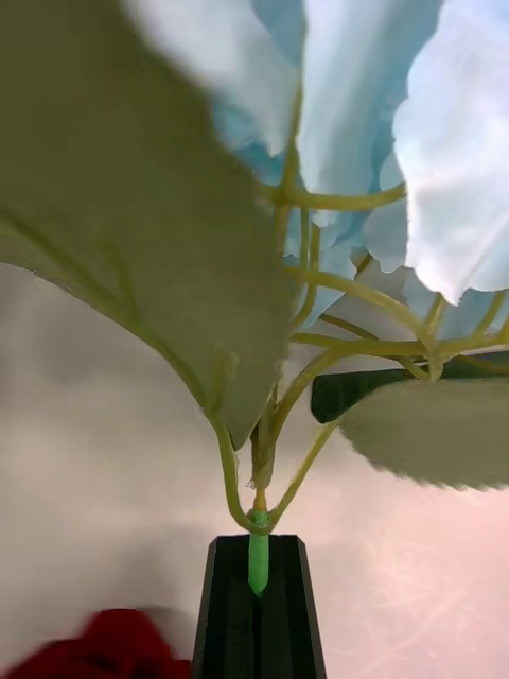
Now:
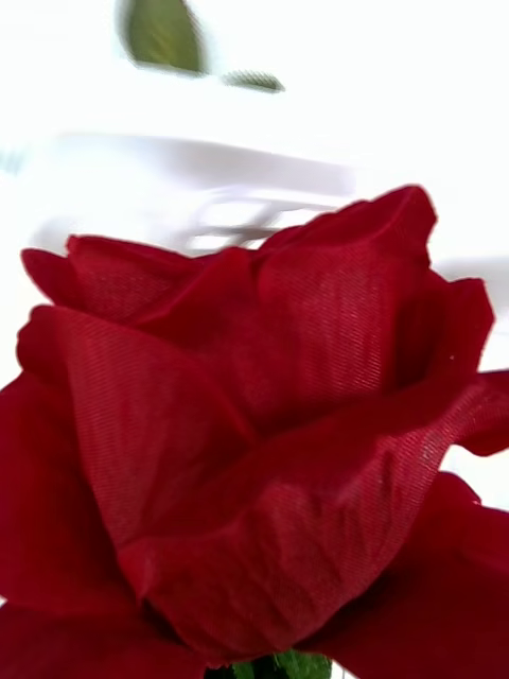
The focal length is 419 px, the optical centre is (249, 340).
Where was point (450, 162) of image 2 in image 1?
out of view
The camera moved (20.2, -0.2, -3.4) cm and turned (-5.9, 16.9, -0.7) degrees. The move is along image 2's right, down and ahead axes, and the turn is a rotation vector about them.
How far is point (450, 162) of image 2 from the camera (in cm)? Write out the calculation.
Match in image 1: out of view, so can't triangulate
Depth by eye: about 26.7 cm
